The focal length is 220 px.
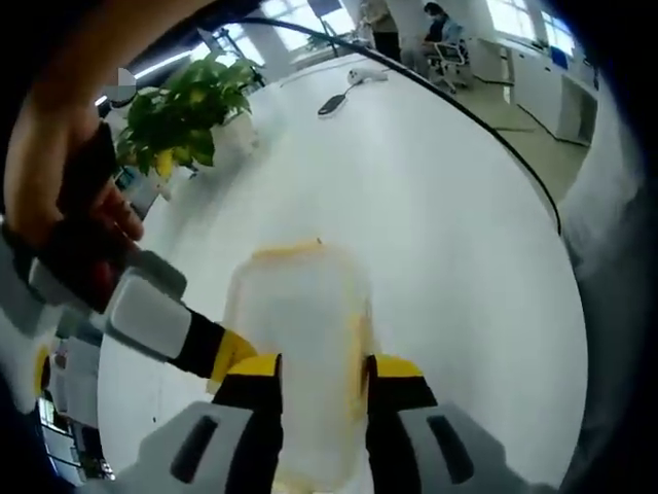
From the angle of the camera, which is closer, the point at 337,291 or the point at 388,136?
the point at 337,291

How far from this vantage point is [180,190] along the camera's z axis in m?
0.611

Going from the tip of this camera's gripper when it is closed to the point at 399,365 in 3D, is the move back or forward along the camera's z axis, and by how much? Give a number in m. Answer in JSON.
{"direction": "back", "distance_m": 0.038}

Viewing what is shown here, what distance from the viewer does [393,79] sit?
464mm

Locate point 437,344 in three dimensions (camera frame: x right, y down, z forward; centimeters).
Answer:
(9.3, 7.3, 15.2)

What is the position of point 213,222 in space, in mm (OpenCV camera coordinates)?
(-217, -63, 379)

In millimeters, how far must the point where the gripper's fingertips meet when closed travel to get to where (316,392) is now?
86

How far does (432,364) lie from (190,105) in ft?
1.744

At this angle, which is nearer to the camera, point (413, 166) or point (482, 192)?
point (482, 192)

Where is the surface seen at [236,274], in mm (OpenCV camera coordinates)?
(-121, 26, 280)

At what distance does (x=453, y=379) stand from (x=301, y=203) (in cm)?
27.8

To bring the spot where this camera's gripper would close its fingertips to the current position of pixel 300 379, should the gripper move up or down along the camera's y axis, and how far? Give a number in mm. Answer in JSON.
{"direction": "down", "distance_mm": 66}

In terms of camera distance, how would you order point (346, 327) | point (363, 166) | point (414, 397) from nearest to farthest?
1. point (414, 397)
2. point (346, 327)
3. point (363, 166)

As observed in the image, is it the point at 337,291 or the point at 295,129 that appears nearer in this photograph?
the point at 337,291

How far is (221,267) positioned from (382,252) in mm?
233

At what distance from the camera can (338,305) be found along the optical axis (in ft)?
0.673

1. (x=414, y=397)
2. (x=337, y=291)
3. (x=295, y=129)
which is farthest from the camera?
(x=295, y=129)

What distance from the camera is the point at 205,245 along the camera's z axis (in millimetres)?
352

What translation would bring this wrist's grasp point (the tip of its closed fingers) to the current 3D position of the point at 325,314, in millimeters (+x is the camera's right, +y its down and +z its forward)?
(2, 6, 81)

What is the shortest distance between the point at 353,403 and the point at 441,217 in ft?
0.662

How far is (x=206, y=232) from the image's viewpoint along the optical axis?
374mm

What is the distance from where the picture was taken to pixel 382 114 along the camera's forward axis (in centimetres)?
35.7

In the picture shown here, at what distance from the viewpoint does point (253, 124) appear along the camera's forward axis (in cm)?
64.8

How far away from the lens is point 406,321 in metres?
0.173

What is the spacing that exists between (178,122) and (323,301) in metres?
0.421

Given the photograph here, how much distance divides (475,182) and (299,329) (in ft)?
0.871

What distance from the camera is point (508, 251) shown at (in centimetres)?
15.8
